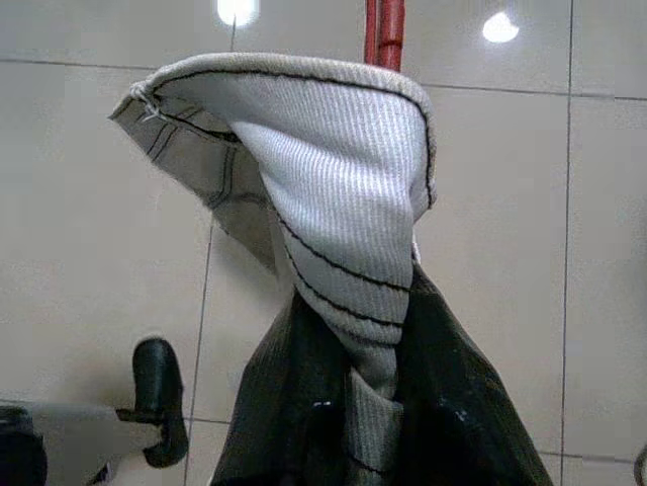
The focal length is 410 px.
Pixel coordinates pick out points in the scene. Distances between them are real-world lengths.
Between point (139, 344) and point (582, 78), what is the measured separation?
0.850m

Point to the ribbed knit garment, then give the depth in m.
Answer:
(334, 193), 0.060 m

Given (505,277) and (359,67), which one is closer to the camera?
(359,67)

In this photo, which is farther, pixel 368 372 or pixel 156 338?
pixel 156 338

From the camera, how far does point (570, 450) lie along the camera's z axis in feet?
2.098

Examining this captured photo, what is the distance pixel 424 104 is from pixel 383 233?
0.070 feet

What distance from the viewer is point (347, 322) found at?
6.2 centimetres

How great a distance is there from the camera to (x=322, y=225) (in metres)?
0.060

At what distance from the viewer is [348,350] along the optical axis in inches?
2.50

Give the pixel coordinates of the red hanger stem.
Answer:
(384, 24)

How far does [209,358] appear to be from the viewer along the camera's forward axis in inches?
25.52

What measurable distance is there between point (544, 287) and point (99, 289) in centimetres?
72.8

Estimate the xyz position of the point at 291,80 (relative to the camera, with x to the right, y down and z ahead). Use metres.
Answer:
(-0.005, -0.025, 0.064)

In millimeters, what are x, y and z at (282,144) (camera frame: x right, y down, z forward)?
(-7, -16, 67)

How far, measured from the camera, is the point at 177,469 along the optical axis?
63.0 cm

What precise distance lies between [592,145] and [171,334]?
2.491 ft

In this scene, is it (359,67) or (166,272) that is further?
(166,272)

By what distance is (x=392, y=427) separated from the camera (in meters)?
0.062

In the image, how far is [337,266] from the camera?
60mm
